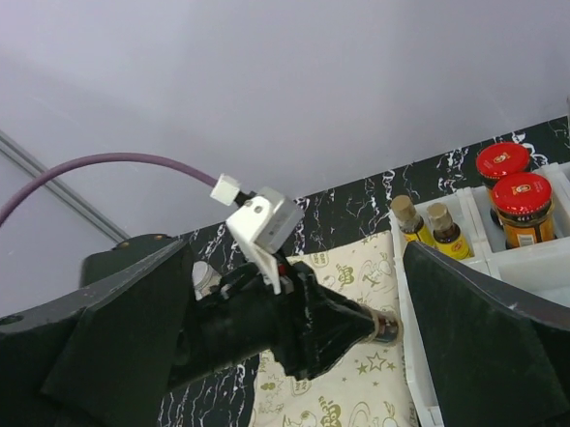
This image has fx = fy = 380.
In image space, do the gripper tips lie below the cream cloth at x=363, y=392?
no

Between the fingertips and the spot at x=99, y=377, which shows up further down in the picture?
the spot at x=99, y=377

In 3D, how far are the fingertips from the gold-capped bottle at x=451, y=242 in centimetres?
41.8 cm

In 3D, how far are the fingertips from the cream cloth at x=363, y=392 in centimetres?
42.0 cm

